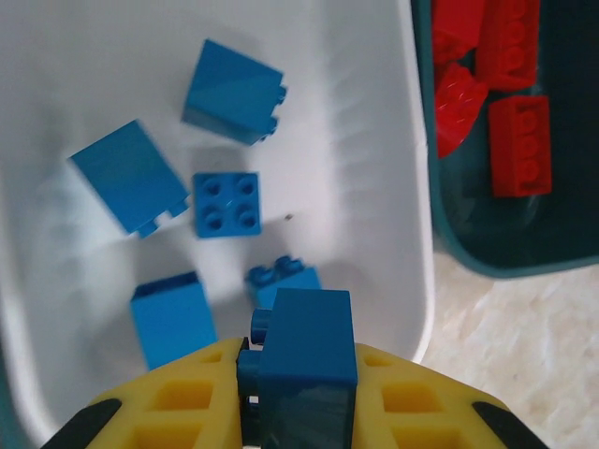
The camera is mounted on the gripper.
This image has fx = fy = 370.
**Question:** Find the real distance, not the image one, between the blue brick @ (169,308) and the white container @ (90,65). (in inches) A rough figure will do. Reply in plain English.
**Answer:** Estimated: 5 inches.

**Question:** Is the blue lego @ (124,166) or is the red lego @ (518,119) the farther one from the camera? Reply in plain English.
**Answer:** Looks like the red lego.

**Question:** How much jaw opening does the blue lego @ (124,166) require, in inches? A rough figure will do. Reply in plain English.
**Answer:** Something like 1 inch.

